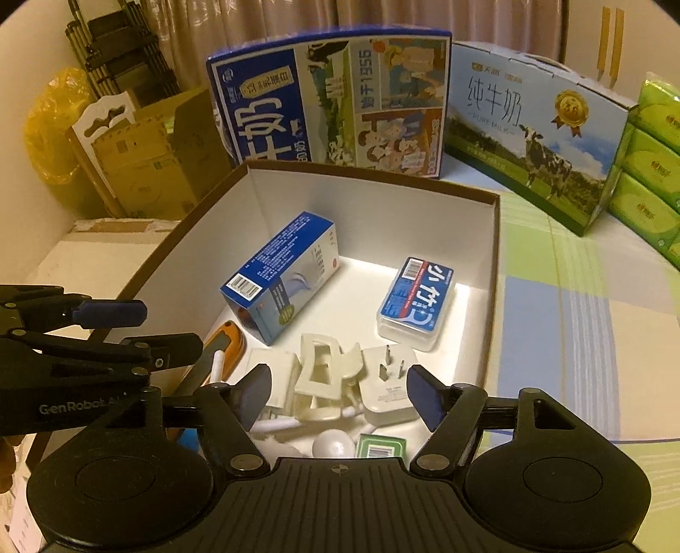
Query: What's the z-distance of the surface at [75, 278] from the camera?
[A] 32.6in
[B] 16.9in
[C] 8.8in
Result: [A] 32.6in
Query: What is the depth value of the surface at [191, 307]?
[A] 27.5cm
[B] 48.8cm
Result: [A] 27.5cm
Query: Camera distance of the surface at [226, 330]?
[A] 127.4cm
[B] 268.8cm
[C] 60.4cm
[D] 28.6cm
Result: [D] 28.6cm
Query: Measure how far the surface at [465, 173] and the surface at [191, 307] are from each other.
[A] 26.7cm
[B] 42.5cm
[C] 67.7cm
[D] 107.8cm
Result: [B] 42.5cm
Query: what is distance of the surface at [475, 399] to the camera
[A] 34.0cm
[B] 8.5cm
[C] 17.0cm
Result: [B] 8.5cm
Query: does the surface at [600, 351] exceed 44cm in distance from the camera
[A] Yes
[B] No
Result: [B] No
